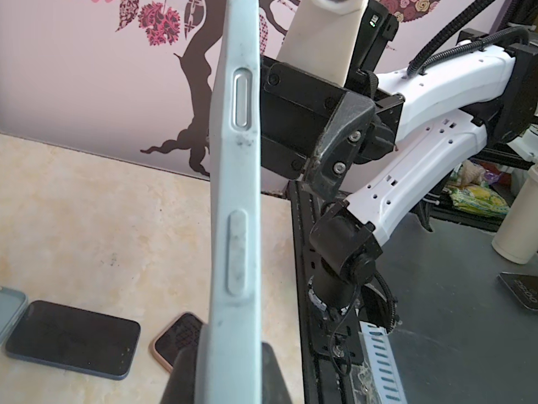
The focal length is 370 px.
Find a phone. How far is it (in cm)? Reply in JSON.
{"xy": [61, 336], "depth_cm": 45.5}
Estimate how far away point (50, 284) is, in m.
0.52
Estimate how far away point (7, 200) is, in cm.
65.2
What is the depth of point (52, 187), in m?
0.70
